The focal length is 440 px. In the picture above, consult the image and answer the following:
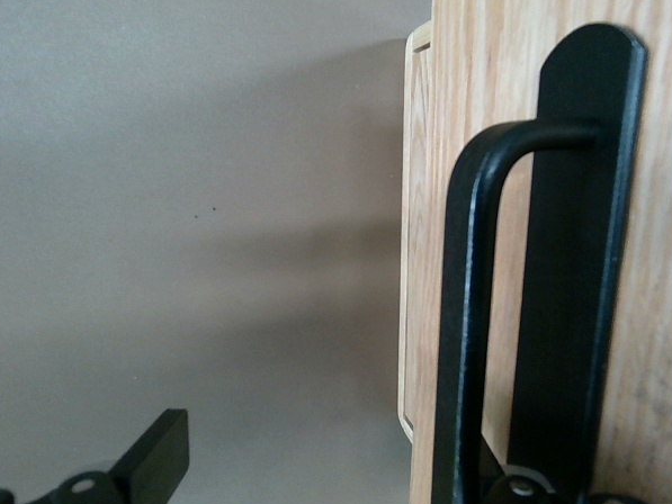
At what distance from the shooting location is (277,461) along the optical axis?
39.2 cm

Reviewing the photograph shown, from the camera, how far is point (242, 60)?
30.5 centimetres

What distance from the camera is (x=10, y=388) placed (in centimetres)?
31.9

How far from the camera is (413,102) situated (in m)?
0.325

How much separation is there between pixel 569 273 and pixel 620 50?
0.055m

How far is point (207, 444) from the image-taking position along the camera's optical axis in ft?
1.213

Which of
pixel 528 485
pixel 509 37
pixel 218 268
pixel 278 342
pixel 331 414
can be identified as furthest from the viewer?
pixel 331 414

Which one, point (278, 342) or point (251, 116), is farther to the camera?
point (278, 342)

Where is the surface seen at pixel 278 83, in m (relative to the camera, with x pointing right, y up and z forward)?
(-0.041, 0.121, 0.315)

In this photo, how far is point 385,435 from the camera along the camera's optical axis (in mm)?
417

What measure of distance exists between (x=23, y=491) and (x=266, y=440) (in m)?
0.185

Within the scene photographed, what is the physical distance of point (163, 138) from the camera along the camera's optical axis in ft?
0.998

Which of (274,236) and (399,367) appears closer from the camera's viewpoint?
(274,236)

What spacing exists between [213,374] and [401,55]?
0.292 metres

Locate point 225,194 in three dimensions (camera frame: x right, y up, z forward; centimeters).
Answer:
(-8.1, 4.3, 32.4)

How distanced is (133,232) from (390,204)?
19.6 cm

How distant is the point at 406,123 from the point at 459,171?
0.254 m

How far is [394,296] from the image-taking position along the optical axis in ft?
1.254

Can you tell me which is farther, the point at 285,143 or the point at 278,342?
the point at 278,342

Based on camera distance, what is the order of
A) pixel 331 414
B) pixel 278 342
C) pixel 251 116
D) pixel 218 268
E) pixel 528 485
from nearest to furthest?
pixel 528 485, pixel 251 116, pixel 218 268, pixel 278 342, pixel 331 414

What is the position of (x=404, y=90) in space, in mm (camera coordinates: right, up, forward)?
(54, 126, 339)

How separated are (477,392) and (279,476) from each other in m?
0.355

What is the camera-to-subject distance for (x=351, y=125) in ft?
1.100
